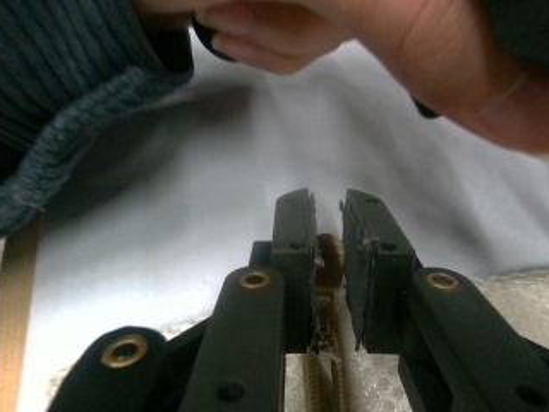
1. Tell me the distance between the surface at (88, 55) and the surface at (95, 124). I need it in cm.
Roughly 1.5 cm
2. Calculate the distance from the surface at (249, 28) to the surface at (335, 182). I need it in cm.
Roughly 6.1 cm
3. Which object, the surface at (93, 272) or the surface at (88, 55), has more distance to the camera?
The surface at (93, 272)
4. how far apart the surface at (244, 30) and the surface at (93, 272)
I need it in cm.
Roughly 9.0 cm
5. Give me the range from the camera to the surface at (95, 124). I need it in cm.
Roughly 8.6 cm
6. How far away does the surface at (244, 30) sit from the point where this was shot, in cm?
Roughly 9.5 cm
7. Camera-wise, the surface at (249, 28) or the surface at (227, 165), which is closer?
The surface at (249, 28)
